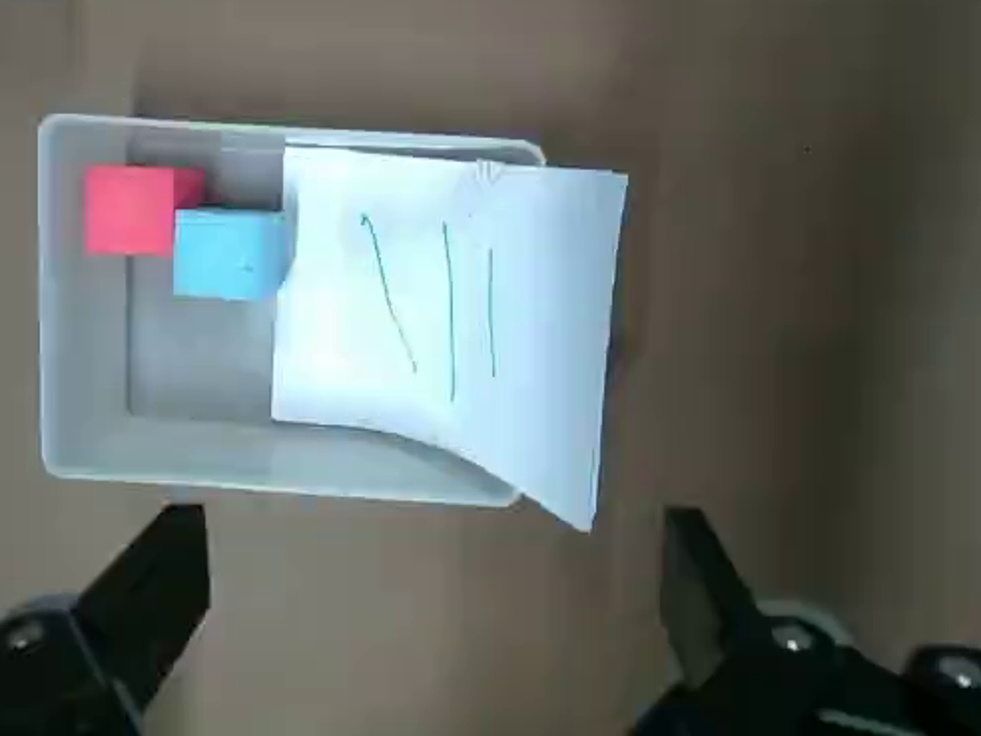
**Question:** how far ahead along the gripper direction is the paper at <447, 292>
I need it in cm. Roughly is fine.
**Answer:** 44

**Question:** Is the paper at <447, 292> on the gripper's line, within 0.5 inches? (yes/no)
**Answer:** No.

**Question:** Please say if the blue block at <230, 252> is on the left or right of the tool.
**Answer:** left

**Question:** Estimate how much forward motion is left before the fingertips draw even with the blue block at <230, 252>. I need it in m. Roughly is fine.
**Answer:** 0.38

